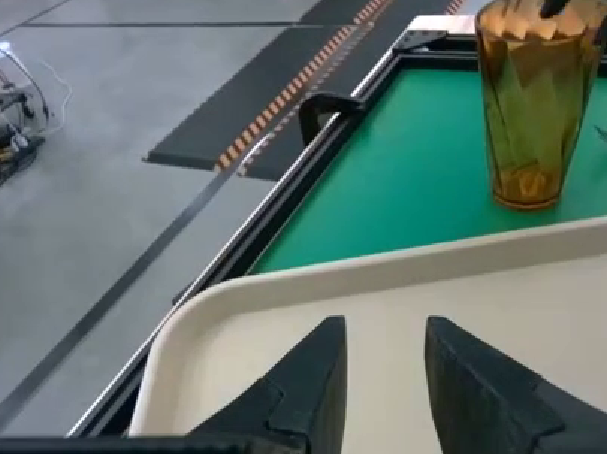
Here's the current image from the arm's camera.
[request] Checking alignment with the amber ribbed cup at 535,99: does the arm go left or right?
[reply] right
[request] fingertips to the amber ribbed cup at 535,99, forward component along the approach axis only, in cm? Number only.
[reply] 25.7
